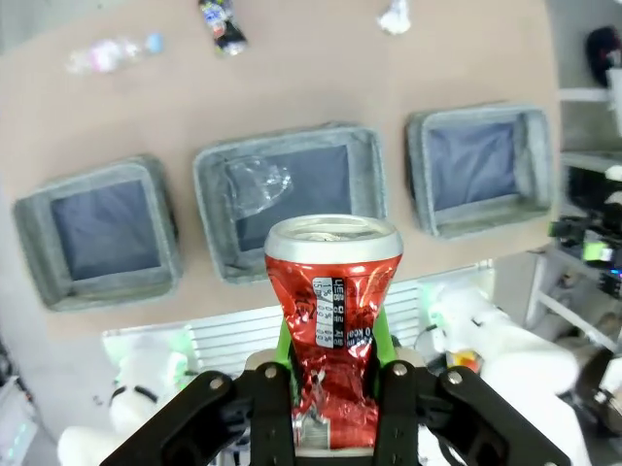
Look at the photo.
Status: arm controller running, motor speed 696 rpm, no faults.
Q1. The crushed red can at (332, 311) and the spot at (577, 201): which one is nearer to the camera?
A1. the crushed red can at (332, 311)

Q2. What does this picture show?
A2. A gripper holds a crumpled item above a table where three grey bins and a few pieces of litter are laid out, with white robot parts nearby.

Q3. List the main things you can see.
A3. Crushed red can, gripper, three grey bins, plastic bottle, wrappers, table, white robot arms

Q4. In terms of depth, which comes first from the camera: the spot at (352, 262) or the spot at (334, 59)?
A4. the spot at (352, 262)

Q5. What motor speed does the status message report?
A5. 696 rpm

